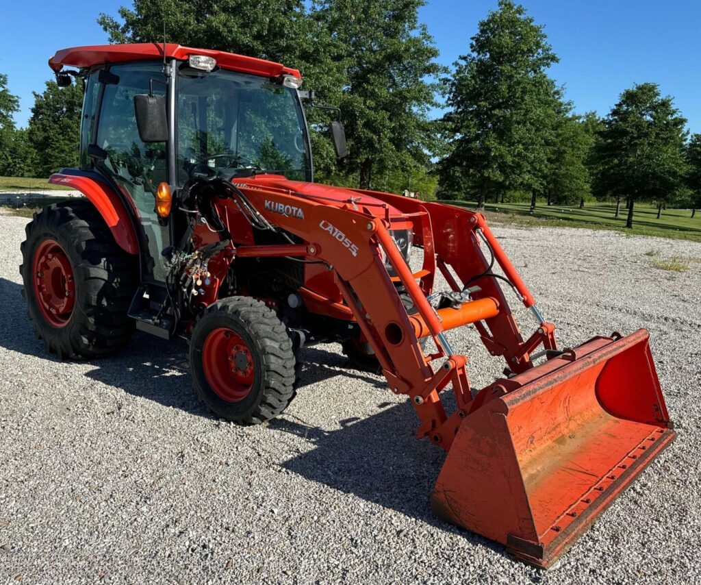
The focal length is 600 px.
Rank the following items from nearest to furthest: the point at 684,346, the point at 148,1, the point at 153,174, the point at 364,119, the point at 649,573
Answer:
the point at 649,573, the point at 153,174, the point at 684,346, the point at 148,1, the point at 364,119

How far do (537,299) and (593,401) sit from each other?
516cm

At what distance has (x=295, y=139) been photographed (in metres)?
5.66

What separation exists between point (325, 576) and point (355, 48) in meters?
25.3

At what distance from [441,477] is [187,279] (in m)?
2.70

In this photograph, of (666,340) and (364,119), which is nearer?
(666,340)

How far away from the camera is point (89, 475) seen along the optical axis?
3648 mm

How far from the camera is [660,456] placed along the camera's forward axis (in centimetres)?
409

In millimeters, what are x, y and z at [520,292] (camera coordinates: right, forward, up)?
(1314, 4617, -3)

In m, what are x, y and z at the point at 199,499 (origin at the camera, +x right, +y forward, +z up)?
(-0.86, 3.41, -1.18)

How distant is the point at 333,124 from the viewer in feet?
19.3

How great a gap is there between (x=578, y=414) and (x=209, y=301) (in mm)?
2980

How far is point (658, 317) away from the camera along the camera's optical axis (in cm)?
829

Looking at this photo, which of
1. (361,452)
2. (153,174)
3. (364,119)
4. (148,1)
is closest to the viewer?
(361,452)

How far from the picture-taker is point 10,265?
34.3 ft

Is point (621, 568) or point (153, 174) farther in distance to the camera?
point (153, 174)

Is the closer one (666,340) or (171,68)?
(171,68)

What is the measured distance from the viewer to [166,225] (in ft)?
16.6

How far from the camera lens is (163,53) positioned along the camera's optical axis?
4.70 m

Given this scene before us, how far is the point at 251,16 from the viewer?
17375mm

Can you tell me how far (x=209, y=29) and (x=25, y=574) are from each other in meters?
16.8

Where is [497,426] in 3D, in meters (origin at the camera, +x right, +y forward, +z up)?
(0.75, 3.07, -0.69)

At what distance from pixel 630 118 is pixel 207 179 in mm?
27467
